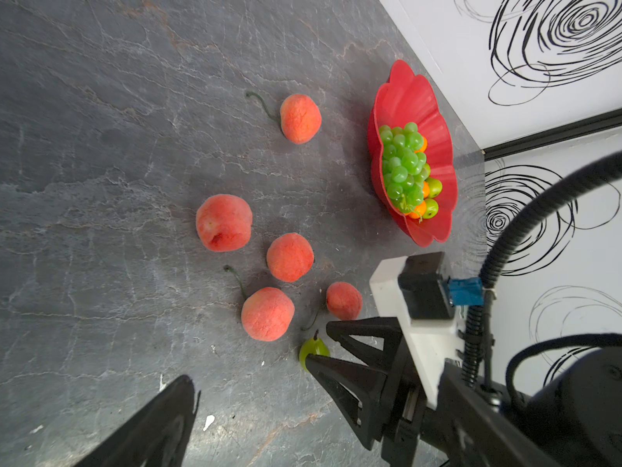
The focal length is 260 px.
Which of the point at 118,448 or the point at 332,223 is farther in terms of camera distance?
the point at 332,223

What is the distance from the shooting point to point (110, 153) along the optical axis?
17.9cm

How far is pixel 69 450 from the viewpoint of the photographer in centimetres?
15.2

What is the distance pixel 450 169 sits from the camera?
0.463 meters

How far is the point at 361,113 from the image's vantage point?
1.235 ft

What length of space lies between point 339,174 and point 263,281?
16.4 cm

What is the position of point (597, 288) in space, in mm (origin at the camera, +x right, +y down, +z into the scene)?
(675, 122, 596)

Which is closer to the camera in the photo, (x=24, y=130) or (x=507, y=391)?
(x=24, y=130)

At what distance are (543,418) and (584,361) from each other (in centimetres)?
3.7

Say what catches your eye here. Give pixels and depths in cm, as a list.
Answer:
- scalloped glossy red bowl (411, 92): 41.1 cm
- blue plug (465, 292): 14.9 cm

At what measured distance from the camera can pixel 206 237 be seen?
0.193 metres

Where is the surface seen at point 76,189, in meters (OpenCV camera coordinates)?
(-0.145, -0.025, 0.166)

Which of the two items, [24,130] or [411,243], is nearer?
[24,130]

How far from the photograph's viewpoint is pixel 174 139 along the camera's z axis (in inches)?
8.12

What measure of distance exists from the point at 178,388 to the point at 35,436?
13.5cm

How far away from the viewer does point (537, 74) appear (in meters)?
0.578

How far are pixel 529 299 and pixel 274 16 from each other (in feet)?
2.736

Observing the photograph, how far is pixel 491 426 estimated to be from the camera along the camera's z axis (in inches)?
2.56
